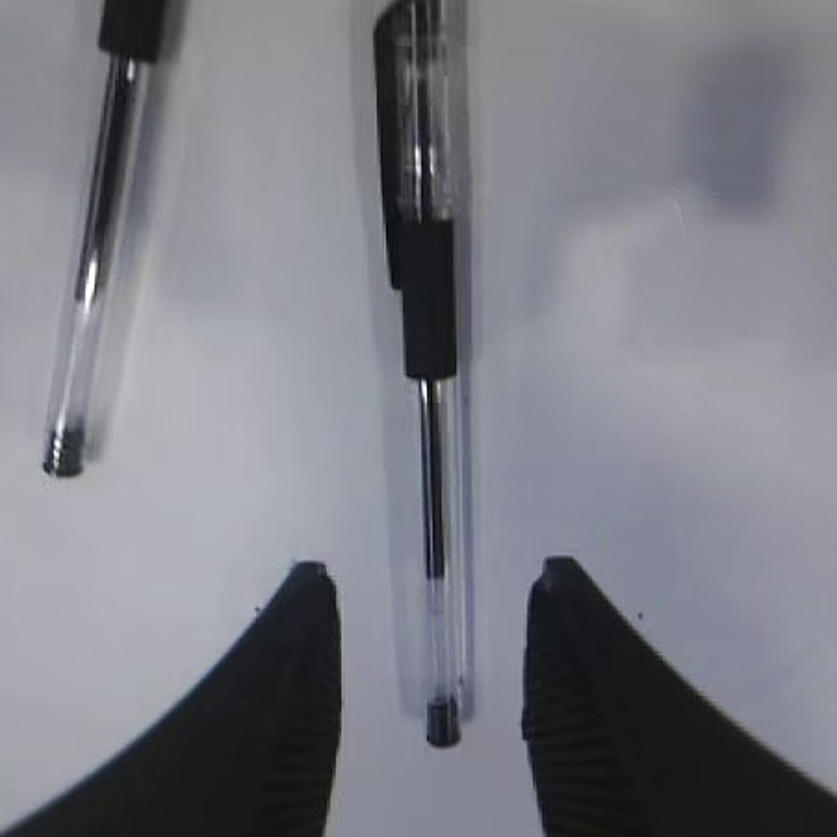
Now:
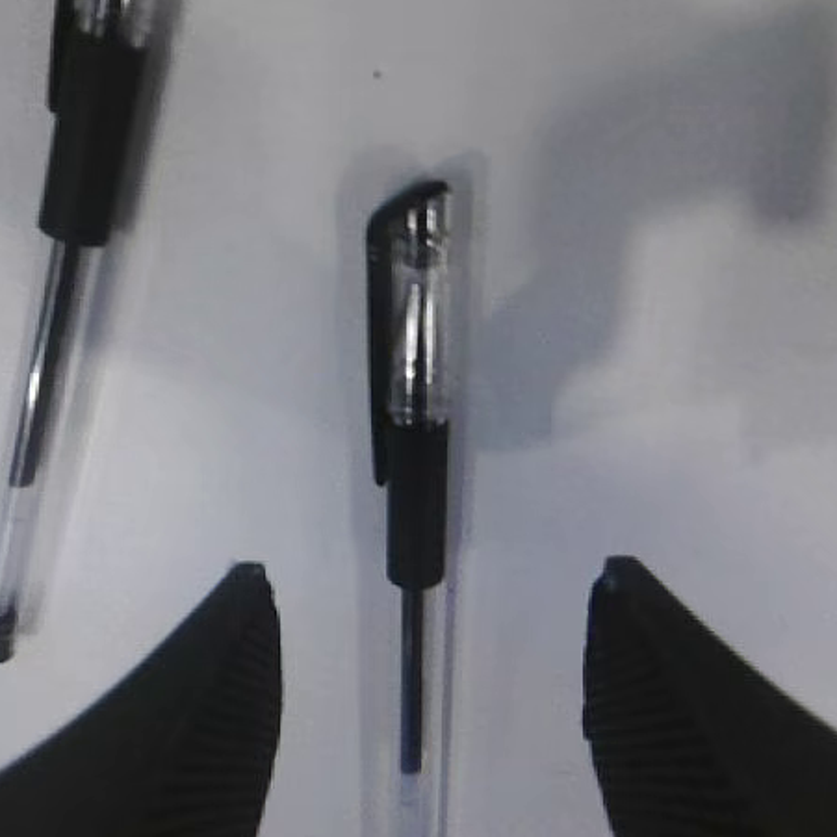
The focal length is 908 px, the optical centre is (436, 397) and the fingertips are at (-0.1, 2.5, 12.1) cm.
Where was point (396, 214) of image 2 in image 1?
[398, 8]
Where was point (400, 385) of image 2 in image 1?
[406, 173]
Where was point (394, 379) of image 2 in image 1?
[400, 167]
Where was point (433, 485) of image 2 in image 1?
[441, 277]
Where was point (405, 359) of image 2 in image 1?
[412, 151]
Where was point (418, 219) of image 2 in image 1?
[417, 11]
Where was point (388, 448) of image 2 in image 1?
[401, 249]
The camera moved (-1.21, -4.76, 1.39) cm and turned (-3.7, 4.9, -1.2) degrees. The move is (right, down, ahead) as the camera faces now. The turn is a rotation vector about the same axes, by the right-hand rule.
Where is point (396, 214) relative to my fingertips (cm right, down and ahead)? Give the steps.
In image 1: (398, 8)
Lens distortion: small
Without the rotation = (398, 8) rotated by (3.7, -4.9, 1.2) degrees = (326, -68)
Disparity in y = -68 - 214 = -282 px
Pixels from centre = -68 - 397 = -465 px
Depth = (focal length * move down - pixels from centre * move ahead) / disparity = (908 * (-4.76) - (-465) * 1.39) / (-282) = (-4322.08 - (-646.35)) / (-282) = -3675.73 / (-282) = 13.0 cm
Right of the camera = (x - centre x) * depth / focal length = (396 - 436) * 13.0 / 908 = -0.6 cm
Down from the camera = (y - centre y) * depth / focal length = (214 - 397) * 13.0 / 908 = -2.6 cm
From the fingertips = (right, down, depth) - fingertips = (-0.6, -2.6, 13.0) - (-0.1, 2.5, 12.1) = (-0.5, -5.1, 0.9) cm
If I closed now, would that point be between the fingertips? no
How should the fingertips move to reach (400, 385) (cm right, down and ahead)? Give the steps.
In image 1: (406, 173)
Lens distortion: small
Without the rotation = (406, 173) rotated by (3.7, -4.9, 1.2) degrees = (332, 107)
Disparity in y = 107 - 385 = -278 px
Pixels from centre = 107 - 397 = -290 px
Depth = (focal length * move down - pixels from centre * move ahead) / disparity = (908 * (-4.76) - (-290) * 1.39) / (-278) = (-4322.08 - (-403.1)) / (-278) = -3918.98 / (-278) = 14.1 cm
Right of the camera = (x - centre x) * depth / focal length = (400 - 436) * 14.1 / 908 = -0.6 cm
Down from the camera = (y - centre y) * depth / focal length = (385 - 397) * 14.1 / 908 = -0.2 cm
From the fingertips = (right, down, depth) - fingertips = (-0.6, -0.2, 14.1) - (-0.1, 2.5, 12.1) = (-0.5, -2.7, 2.0) cm
If I closed now, would that point be between the fingertips? no
